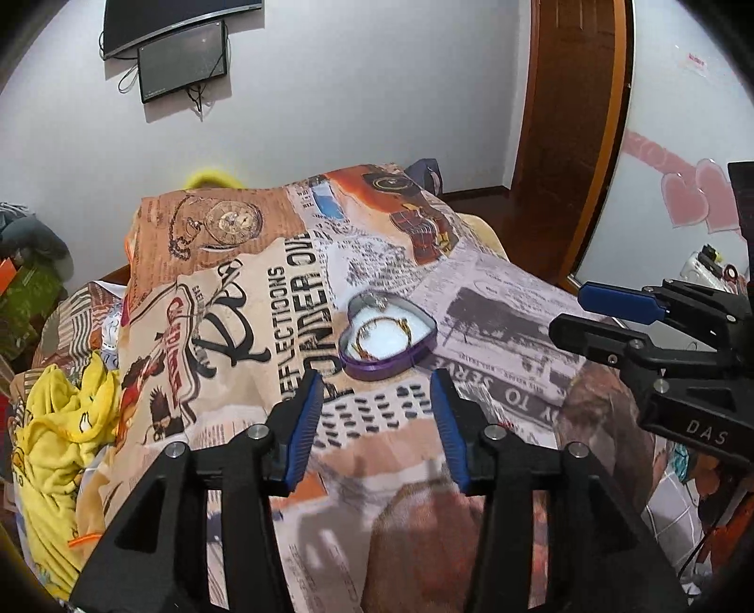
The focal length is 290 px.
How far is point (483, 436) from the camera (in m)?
0.074
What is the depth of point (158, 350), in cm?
34.4
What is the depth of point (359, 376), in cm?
28.0
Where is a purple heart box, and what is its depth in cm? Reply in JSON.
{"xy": [359, 369], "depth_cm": 27.2}
